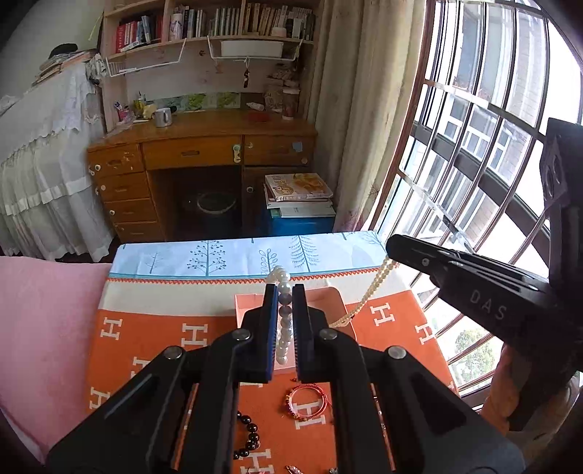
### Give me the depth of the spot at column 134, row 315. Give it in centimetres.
32.7

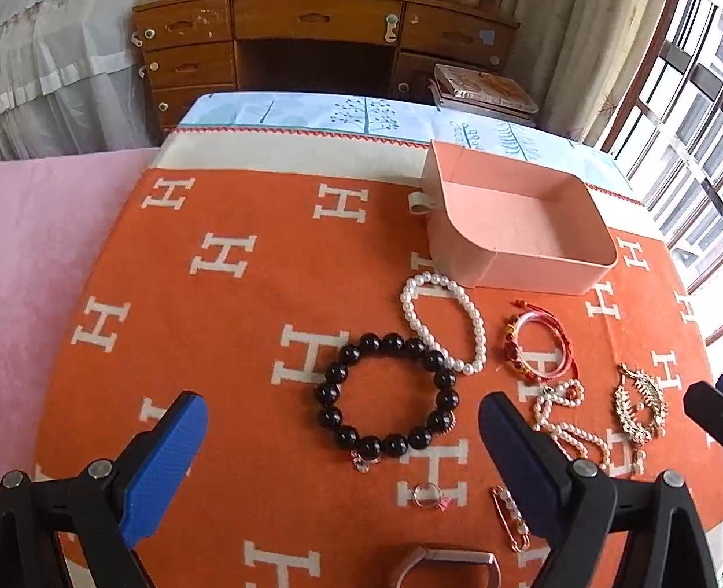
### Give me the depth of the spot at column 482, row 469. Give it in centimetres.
20.4

